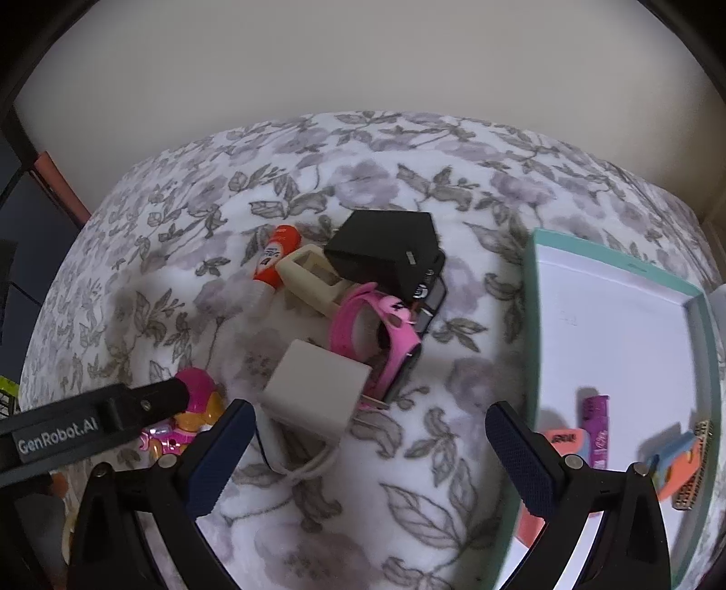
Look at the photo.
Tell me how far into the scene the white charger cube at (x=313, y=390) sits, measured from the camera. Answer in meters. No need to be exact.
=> The camera sees the white charger cube at (x=313, y=390) at a depth of 0.12 m.
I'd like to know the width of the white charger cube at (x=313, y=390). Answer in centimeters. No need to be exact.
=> In reality, the white charger cube at (x=313, y=390) is 4 cm wide.
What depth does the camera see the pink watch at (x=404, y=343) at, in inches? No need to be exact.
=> Seen from the camera, the pink watch at (x=404, y=343) lies at a depth of 5 in.
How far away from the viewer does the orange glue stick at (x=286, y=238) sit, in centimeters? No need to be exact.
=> The orange glue stick at (x=286, y=238) has a depth from the camera of 20 cm.
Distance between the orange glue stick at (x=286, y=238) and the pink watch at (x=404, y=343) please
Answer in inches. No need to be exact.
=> Going straight from the orange glue stick at (x=286, y=238) to the pink watch at (x=404, y=343) covers 5 in.
